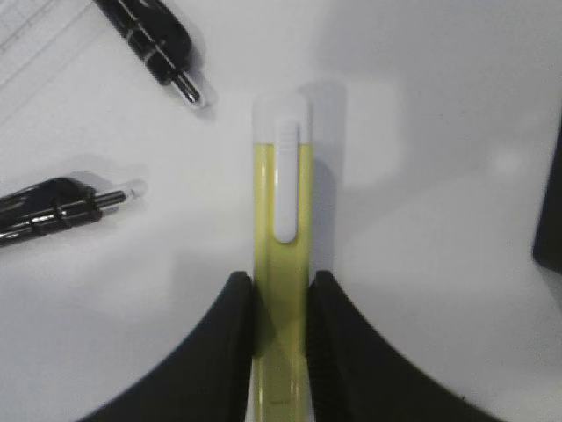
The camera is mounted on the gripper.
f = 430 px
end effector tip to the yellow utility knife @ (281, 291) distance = 1.1 cm
